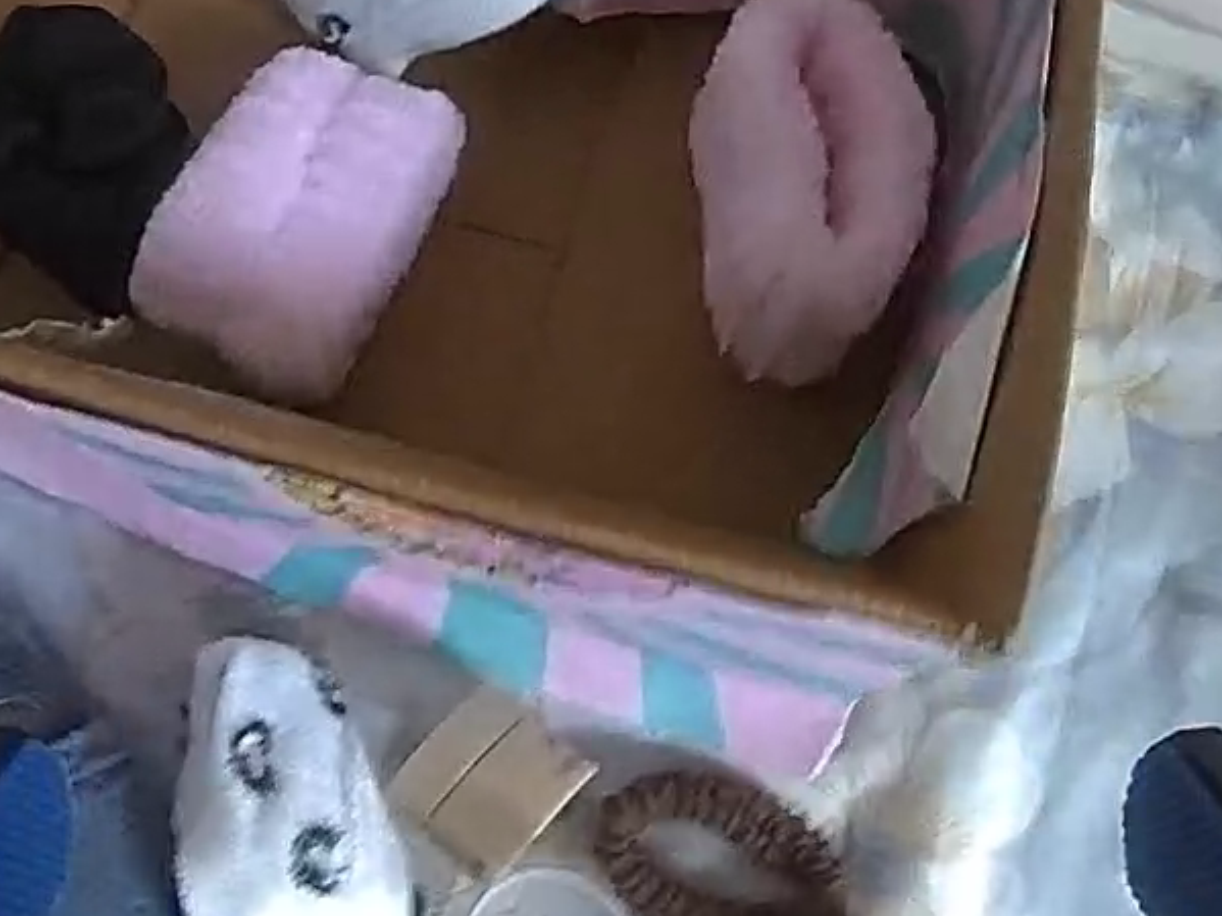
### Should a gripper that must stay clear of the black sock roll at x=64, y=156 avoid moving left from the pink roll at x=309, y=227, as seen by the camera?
Yes.

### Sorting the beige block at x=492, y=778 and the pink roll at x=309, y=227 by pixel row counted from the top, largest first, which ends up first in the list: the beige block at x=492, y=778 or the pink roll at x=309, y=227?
The beige block.

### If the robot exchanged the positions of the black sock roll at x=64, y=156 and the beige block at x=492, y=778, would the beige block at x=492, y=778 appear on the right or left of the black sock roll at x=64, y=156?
Left.

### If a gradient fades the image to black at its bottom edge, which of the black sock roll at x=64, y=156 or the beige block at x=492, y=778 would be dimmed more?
The beige block.

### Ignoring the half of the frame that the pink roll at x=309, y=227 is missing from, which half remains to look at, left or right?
Left.

